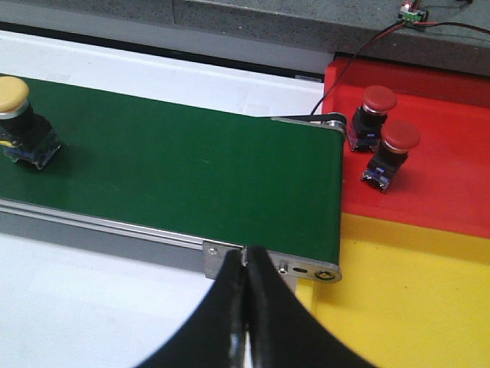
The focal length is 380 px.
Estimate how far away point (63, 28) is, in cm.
57.2
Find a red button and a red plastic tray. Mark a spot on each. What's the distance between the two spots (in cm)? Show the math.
Red button: at (378, 97), depth ≈ 40.9 cm
Red plastic tray: at (439, 191), depth ≈ 42.9 cm
Difference in the image plane ≈ 12.7 cm
Depth difference = 42.9 - 40.9 = 2.0 cm
Total distance = √(difference in the image plane² + depth difference²) = √(12.7² + 2.0²) = 12.9 cm
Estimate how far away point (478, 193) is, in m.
0.429
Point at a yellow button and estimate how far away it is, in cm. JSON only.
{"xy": [14, 90], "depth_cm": 29.5}
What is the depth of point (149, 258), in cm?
36.7
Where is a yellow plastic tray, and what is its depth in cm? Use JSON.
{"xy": [409, 306], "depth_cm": 34.7}
